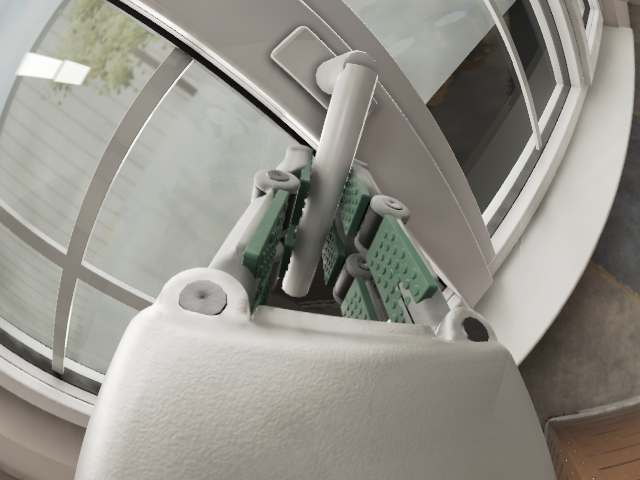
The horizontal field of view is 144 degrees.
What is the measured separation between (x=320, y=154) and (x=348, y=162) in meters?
0.013

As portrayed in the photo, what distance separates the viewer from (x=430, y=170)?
19.5 cm

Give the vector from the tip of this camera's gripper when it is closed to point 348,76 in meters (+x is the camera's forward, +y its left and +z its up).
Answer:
(-0.034, -0.013, 0.055)

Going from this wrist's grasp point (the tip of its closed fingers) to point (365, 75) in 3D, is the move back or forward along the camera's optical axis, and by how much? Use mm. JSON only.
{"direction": "back", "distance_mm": 35}

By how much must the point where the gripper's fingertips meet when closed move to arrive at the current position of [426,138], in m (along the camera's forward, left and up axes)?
(0.077, -0.098, 0.076)

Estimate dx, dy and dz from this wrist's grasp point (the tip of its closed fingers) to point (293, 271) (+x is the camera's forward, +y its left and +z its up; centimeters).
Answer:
(0.4, 1.3, -3.2)

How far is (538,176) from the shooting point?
34.9 cm

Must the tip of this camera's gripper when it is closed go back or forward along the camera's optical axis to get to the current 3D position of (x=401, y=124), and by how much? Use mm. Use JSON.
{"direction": "forward", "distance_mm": 38}

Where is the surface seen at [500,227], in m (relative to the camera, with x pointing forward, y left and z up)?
(0.377, -0.322, 0.022)

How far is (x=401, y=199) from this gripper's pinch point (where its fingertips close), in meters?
0.097

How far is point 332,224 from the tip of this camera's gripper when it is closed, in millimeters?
11

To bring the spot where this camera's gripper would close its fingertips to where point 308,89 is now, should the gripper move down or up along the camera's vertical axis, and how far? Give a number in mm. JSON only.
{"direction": "up", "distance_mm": 69}

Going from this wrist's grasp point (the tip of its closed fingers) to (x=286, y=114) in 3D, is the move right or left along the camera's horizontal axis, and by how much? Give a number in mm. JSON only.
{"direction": "left", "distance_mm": 19}

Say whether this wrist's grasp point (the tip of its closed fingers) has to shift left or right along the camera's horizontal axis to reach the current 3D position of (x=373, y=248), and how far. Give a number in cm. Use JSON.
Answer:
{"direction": "right", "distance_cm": 2.0}

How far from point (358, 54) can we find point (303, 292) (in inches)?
4.89

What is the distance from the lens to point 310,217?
11.9cm

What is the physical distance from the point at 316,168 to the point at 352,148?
0.019m

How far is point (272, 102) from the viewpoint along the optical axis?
0.447ft

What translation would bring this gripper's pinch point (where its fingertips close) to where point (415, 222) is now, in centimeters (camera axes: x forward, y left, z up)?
(8.6, -8.6, 0.0)

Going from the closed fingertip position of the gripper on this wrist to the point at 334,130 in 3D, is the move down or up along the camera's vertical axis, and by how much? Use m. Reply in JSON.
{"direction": "up", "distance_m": 0.031}
